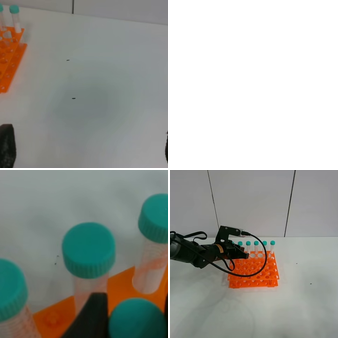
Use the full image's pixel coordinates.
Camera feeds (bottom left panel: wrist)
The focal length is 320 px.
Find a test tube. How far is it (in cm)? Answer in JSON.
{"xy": [137, 328], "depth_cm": 10.7}
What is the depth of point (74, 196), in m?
0.34
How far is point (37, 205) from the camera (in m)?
0.32
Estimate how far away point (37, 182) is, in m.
0.34
